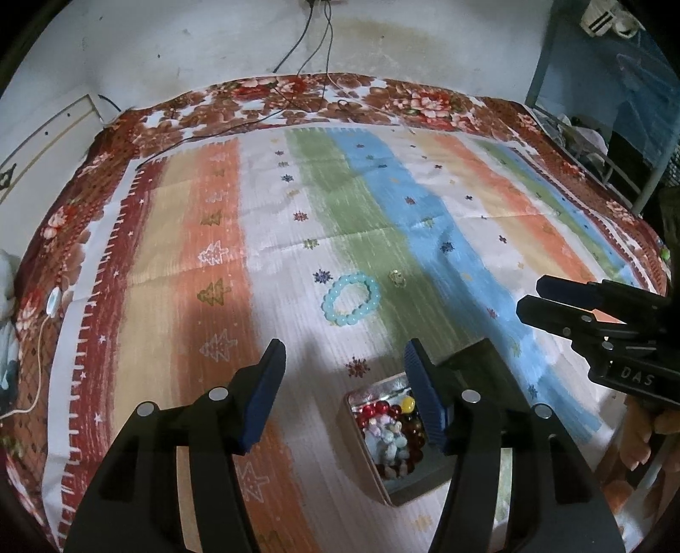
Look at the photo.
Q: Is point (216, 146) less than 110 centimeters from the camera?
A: Yes
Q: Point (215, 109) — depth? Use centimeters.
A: 62.7
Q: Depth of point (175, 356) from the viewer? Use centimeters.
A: 22.6
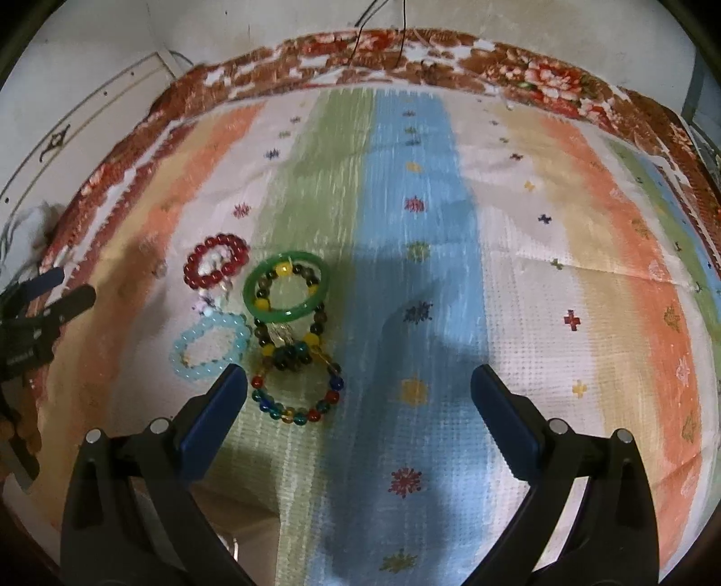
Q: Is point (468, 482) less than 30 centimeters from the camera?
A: Yes
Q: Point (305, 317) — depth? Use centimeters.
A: 21.3
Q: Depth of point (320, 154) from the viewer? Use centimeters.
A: 32.6
